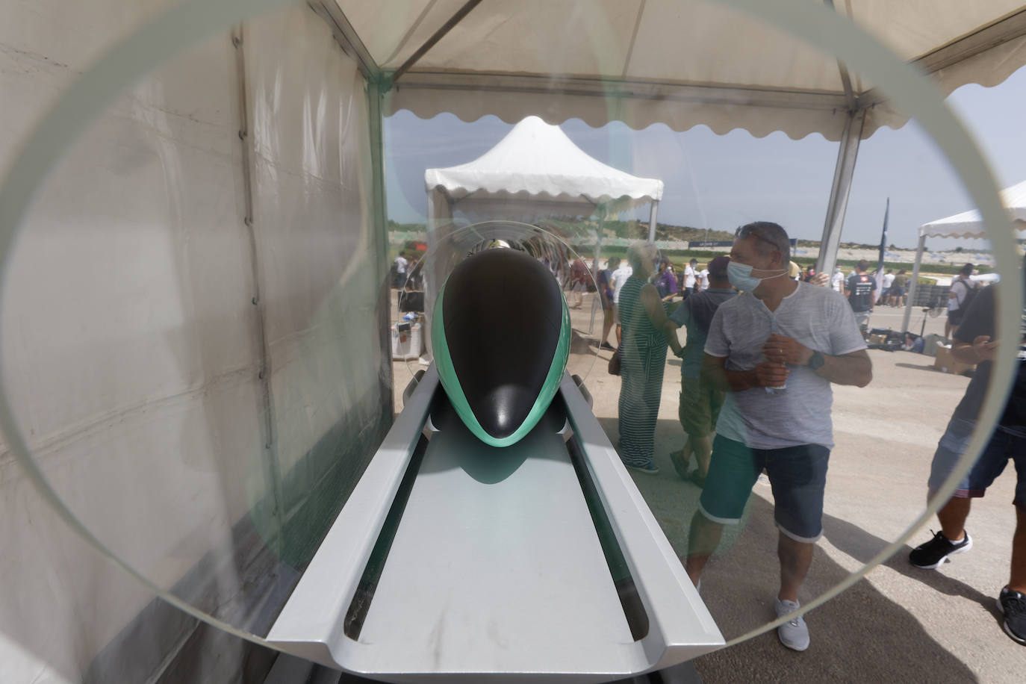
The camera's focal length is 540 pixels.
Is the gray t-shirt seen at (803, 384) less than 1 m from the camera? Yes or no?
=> No.
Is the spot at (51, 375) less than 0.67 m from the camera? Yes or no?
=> No.
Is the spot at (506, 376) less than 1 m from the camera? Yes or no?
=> No.
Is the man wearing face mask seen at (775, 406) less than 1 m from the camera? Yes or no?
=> No.
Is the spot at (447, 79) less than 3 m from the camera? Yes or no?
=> No.
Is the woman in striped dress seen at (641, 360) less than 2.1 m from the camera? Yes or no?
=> No.
